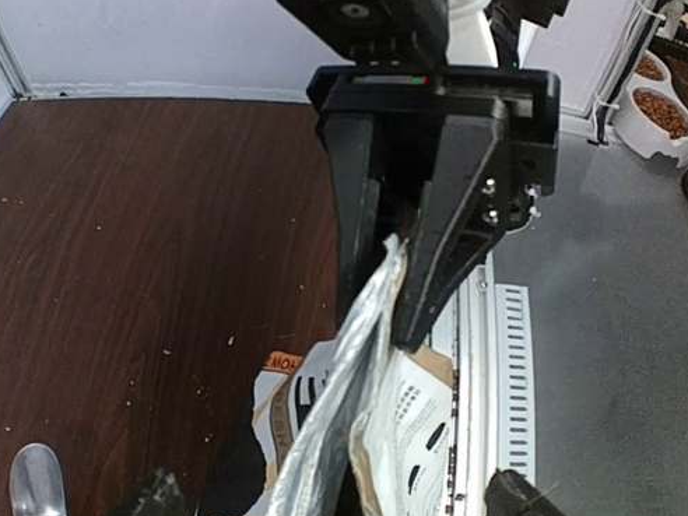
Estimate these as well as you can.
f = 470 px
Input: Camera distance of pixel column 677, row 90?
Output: ~722 mm.
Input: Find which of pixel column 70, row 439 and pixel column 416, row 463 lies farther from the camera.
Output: Pixel column 70, row 439.
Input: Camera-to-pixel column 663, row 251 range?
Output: ~536 mm.
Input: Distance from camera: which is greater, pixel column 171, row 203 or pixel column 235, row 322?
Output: Pixel column 171, row 203.
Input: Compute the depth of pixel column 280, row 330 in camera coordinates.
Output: ~471 mm.
